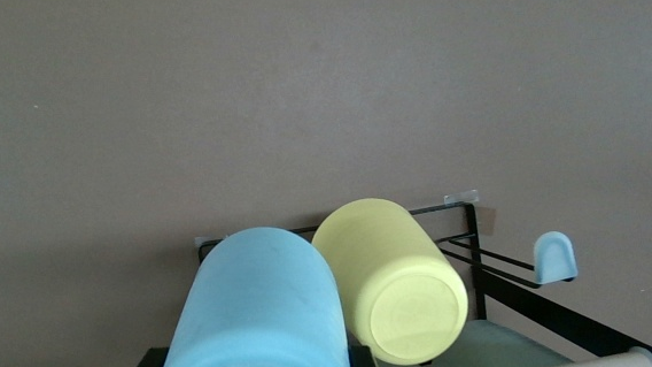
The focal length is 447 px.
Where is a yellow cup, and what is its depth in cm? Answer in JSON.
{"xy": [393, 286], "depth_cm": 20.2}
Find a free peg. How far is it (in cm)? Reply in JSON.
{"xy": [555, 257], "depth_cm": 21.7}
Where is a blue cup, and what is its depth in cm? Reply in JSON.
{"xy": [257, 364], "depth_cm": 12.7}
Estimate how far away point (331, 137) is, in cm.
36.1
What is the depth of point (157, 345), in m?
0.358
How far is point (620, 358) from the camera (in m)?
0.202
